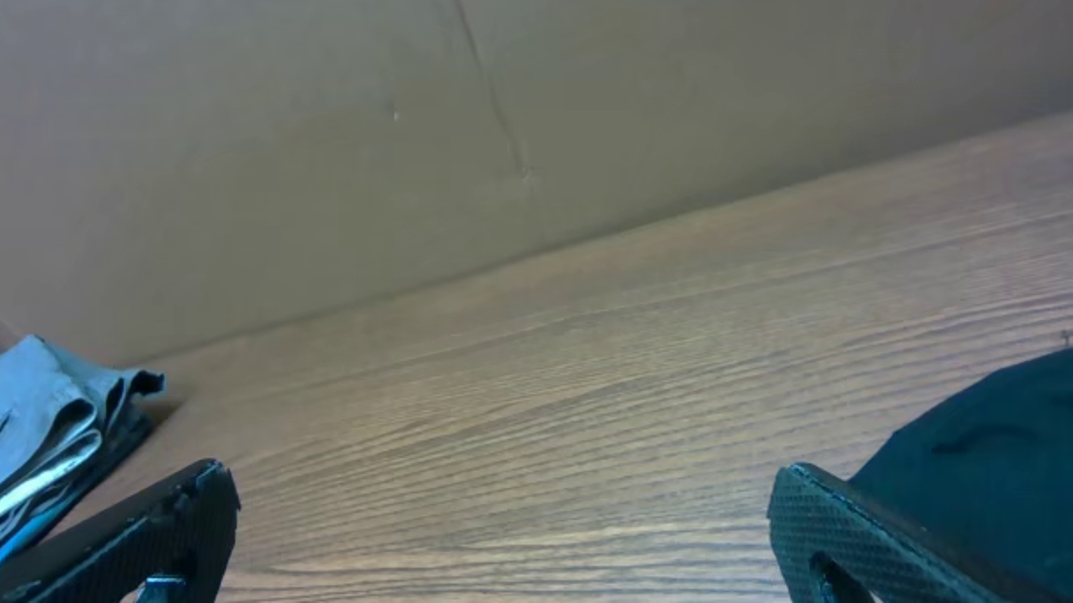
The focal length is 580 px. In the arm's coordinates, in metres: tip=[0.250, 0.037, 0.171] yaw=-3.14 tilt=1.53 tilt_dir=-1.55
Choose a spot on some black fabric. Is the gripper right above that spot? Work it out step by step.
Black fabric: pixel (969, 471)
Where the gripper would land: below the image
Error right in the image ≈ 0.151 m
Error up in the image ≈ 0.118 m
Image right, in the arm's axes = (cos(yaw), sin(yaw)) = (cos(-3.14), sin(-3.14)) = (-1.000, -0.002)
Image up, in the arm's axes = (-sin(yaw), cos(yaw)) = (0.002, -1.000)
Move = error right * image right + error up * image up = 0.151 * (-1.000, -0.002) + 0.118 * (0.002, -1.000) = (-0.151, -0.118) m
Goal = tip + move = (0.250, 0.037) + (-0.151, -0.118) = (0.099, -0.081) m
Length of the move = sqrt((-0.151)^2 + (-0.118)^2) = 0.192 m
Lined up (within 0.02 m)? 0.192 >= 0.02, so no
